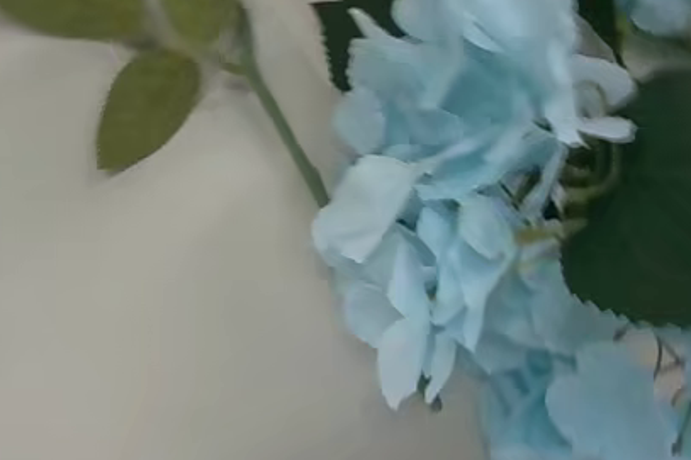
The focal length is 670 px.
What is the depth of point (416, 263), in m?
0.21
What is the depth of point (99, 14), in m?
0.26
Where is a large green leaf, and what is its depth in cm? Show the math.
Location: (649, 248)
Edge pixels: (634, 100), (634, 321)
Size in the image = 321 - 100 = 221 px
Physical size ≈ 6.9 cm
Depth = focal length × physical size / size in the image = 670 × 6.9 / 221 = 20.9 cm
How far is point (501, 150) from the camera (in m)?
0.20
